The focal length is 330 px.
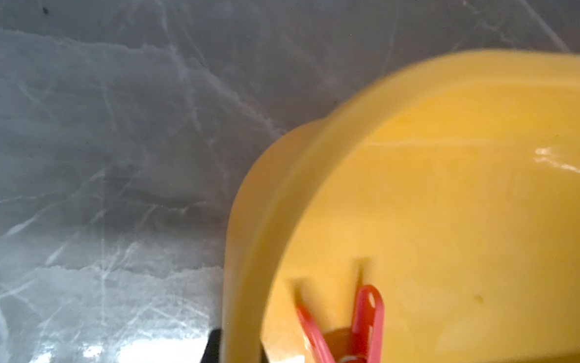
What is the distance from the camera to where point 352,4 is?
0.433 feet

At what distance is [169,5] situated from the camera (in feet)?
0.36

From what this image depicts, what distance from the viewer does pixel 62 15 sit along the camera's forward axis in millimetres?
99

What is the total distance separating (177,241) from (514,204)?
0.15m

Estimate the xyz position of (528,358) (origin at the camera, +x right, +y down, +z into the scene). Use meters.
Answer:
(0.113, 0.080, 0.186)

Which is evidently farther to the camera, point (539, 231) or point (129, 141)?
point (539, 231)

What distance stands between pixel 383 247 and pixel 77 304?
0.406 feet

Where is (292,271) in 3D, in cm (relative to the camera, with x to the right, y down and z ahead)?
(0.0, 3.3, 13.6)

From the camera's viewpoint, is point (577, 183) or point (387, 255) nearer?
point (387, 255)

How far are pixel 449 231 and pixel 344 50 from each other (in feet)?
0.28

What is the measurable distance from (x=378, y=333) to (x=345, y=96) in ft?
0.30

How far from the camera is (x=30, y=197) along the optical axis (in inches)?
4.16

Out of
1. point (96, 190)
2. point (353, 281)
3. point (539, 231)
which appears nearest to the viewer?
point (96, 190)

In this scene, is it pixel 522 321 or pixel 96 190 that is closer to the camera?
pixel 96 190

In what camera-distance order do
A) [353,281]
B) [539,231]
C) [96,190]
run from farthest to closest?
[539,231] → [353,281] → [96,190]

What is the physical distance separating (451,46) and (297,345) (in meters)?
0.13

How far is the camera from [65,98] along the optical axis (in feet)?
0.34

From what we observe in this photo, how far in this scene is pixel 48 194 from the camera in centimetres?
10.7

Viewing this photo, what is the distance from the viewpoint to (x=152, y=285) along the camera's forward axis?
12.5cm

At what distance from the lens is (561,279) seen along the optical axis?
0.18 m

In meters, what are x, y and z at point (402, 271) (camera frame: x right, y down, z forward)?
(0.046, 0.035, 0.153)

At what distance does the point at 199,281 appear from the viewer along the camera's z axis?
0.430 ft

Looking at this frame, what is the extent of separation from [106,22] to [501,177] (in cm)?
17.3
